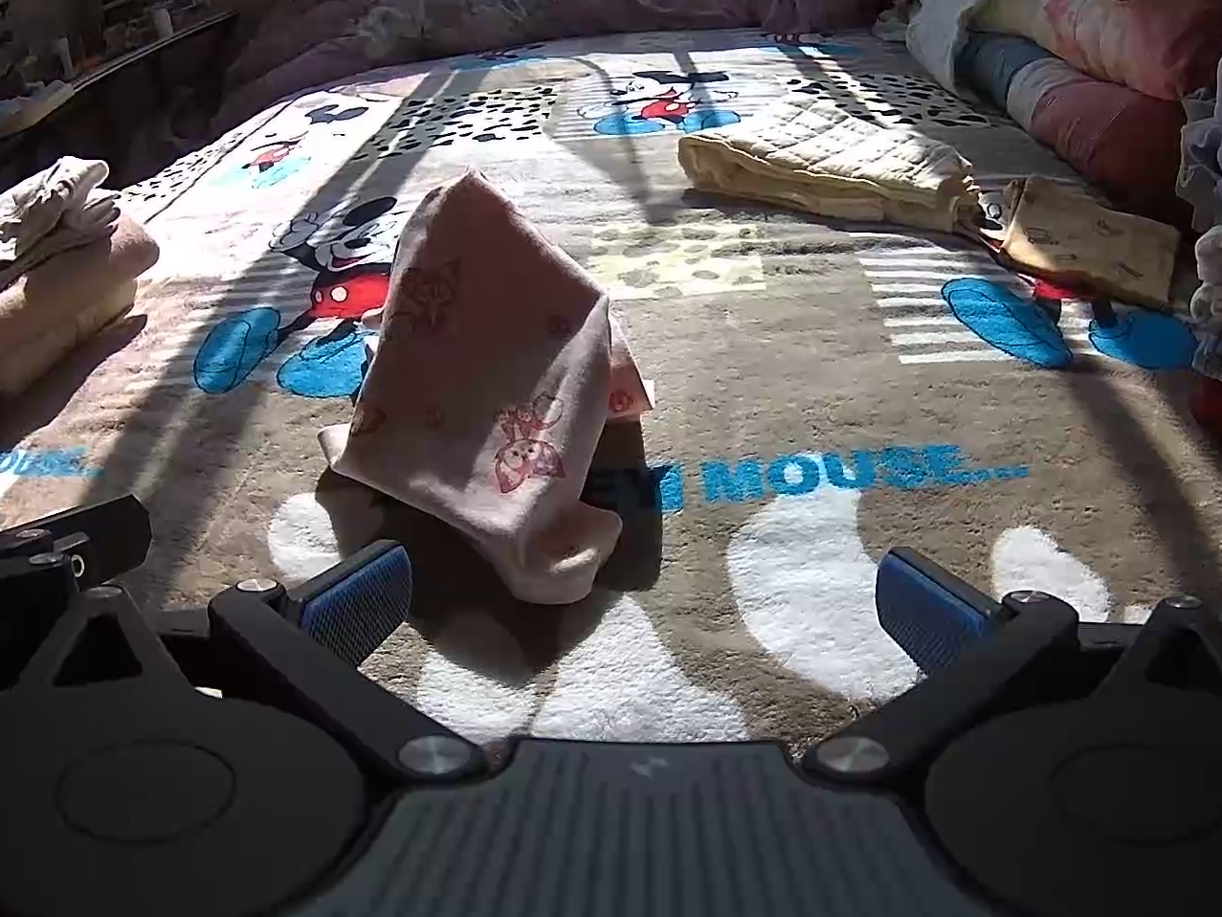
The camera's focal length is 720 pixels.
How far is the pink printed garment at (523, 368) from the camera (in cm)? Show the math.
Physical size ≈ 14.7 cm
Edge pixels: (425, 511), (588, 276)
Size in the image = √((588 − 425)² + (511 − 276)²) = 286 px
Depth = focal length × physical size / size in the image = 720 × 14.7 / 286 = 37.0 cm
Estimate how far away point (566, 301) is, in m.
0.37
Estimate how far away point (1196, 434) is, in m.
0.36
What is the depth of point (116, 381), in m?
0.48
